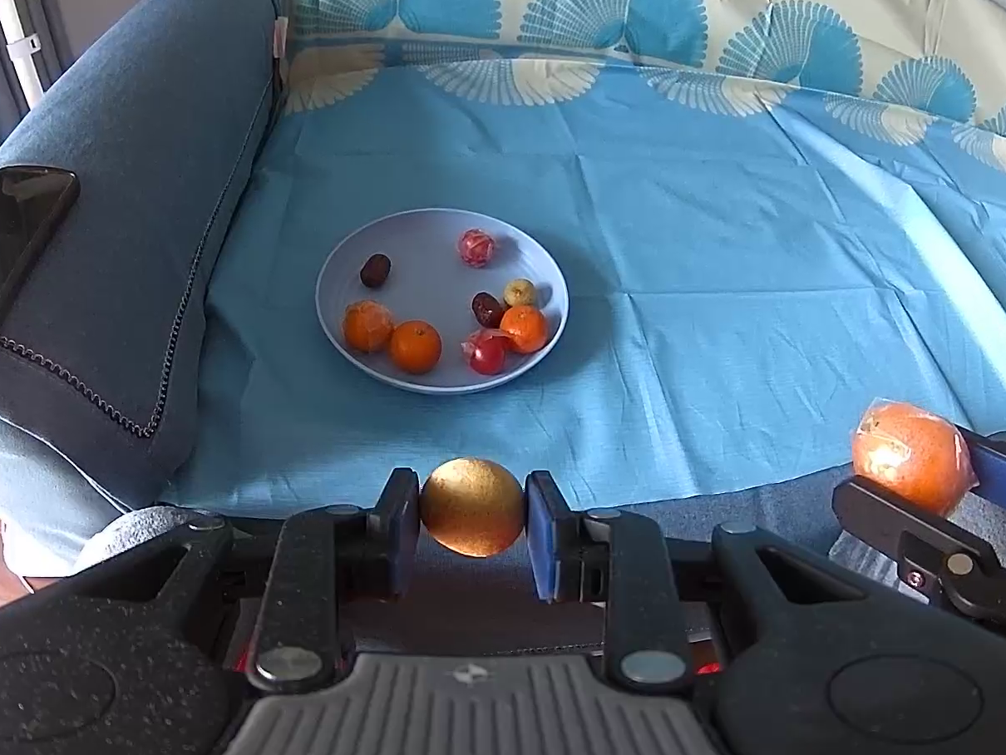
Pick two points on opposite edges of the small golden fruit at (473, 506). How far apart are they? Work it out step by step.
True size: about 2.2 cm
Edges: (473, 457), (473, 557)
Size in pixels = 557 - 457 = 100 px
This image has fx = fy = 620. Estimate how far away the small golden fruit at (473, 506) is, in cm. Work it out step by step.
Distance from the camera = focal length * true size / size in pixels = 620 * 2.2 / 100 = 13.6 cm
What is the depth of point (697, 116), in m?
0.737
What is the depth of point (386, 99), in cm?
71.5
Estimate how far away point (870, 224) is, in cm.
62.3
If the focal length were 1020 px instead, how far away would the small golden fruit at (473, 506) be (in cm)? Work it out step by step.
Distance from the camera = focal length * true size / size in pixels = 1020 * 2.2 / 100 = 22.4 cm
